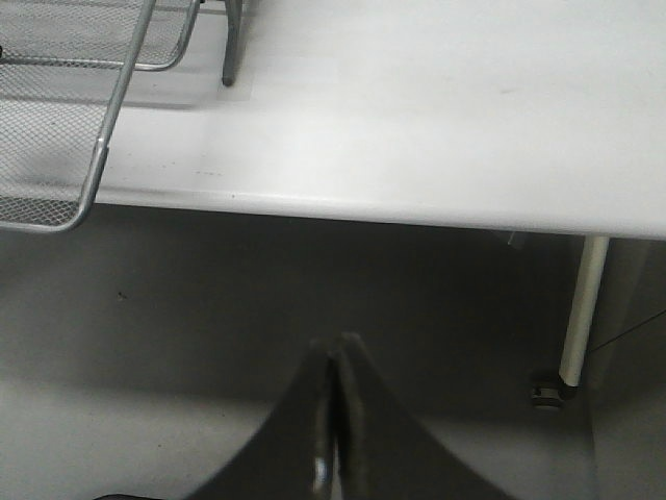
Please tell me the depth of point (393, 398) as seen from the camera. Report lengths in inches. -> Approximately 3 inches.
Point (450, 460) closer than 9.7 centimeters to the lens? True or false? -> True
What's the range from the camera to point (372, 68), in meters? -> 0.46 meters or so.
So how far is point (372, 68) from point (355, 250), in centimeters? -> Estimated: 75 centimeters.
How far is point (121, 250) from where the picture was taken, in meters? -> Approximately 1.21 meters.
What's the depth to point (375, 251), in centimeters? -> 119 centimeters or so.
